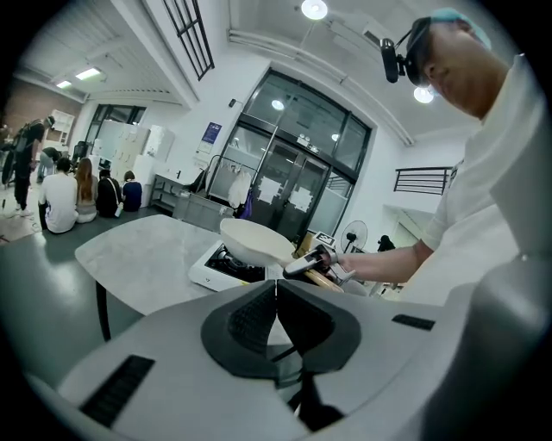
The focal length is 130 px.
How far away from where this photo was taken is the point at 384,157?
302.1 cm

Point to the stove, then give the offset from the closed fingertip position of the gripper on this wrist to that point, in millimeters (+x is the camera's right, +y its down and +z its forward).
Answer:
[220, 268], offset (-191, 112, 292)

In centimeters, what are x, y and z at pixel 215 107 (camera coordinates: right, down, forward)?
(-132.0, -247.2, 220.1)

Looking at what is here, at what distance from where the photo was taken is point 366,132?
3165mm

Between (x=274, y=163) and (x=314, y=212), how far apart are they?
1.573 m

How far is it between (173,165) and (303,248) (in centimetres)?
349.9

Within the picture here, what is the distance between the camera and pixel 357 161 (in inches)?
130.94

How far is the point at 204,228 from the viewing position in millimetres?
2287

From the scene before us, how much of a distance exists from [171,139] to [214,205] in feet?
6.172

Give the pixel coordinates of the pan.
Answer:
(254, 244)

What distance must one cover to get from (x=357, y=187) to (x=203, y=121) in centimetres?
416.1

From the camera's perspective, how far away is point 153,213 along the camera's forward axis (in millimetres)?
2029

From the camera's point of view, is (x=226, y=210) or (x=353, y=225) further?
(x=353, y=225)

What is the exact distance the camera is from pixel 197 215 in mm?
2223

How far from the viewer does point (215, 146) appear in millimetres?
2393

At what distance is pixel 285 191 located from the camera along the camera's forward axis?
3113 mm

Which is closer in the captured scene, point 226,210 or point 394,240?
point 226,210

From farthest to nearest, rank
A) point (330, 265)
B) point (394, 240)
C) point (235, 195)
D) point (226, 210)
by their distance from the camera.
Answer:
1. point (394, 240)
2. point (235, 195)
3. point (226, 210)
4. point (330, 265)

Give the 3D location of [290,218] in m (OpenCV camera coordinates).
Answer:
(0.377, -0.016, 3.247)
